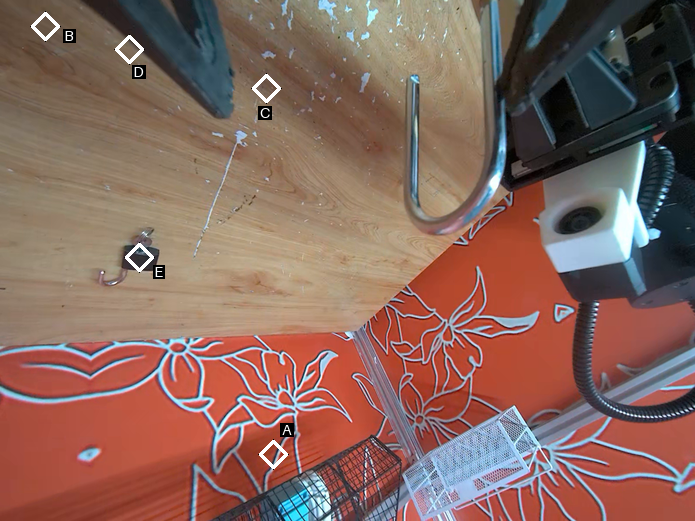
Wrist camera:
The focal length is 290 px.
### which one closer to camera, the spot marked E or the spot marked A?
spot marked E

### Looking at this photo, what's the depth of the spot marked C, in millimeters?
284

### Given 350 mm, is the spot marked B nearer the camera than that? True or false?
True

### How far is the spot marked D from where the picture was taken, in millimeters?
229

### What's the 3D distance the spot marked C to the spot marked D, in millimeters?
100

